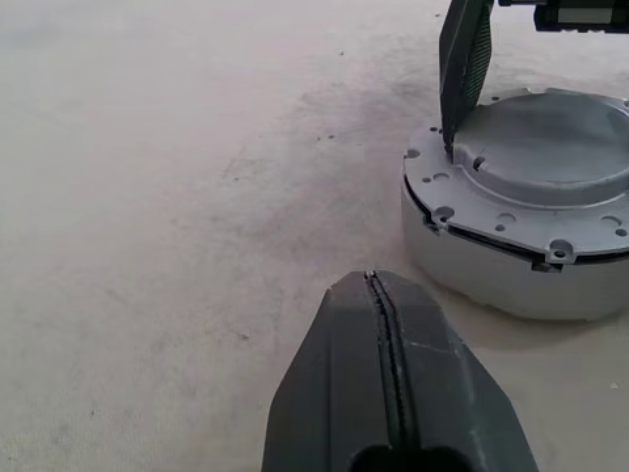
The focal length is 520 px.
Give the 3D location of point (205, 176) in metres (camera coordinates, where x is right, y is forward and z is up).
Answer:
(-0.053, 0.255, 0.029)

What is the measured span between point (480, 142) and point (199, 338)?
118 mm

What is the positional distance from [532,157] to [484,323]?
57 mm

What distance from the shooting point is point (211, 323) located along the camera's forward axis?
177 millimetres

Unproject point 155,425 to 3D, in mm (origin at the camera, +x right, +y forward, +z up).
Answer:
(-45, 147, -54)

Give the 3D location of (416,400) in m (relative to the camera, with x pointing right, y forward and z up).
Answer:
(0.012, 0.061, -0.019)

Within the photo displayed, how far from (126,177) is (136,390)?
0.442ft

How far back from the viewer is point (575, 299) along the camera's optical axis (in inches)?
6.01

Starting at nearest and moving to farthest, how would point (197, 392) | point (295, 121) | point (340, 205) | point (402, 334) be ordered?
1. point (402, 334)
2. point (197, 392)
3. point (340, 205)
4. point (295, 121)

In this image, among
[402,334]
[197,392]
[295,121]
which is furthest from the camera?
[295,121]

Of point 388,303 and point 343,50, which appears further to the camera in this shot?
point 343,50

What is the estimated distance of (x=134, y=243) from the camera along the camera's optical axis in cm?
21.8

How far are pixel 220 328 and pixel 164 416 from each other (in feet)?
0.115

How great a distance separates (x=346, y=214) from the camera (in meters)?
0.219

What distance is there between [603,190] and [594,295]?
0.032 m

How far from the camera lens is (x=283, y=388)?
69 mm

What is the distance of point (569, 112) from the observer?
19.0cm

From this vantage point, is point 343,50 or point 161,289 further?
point 343,50

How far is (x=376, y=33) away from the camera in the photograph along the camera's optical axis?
406mm

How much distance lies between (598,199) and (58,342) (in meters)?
0.182

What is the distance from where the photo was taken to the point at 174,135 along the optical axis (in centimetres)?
29.4

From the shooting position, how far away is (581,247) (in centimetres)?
14.4

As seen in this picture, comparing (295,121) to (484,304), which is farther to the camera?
(295,121)
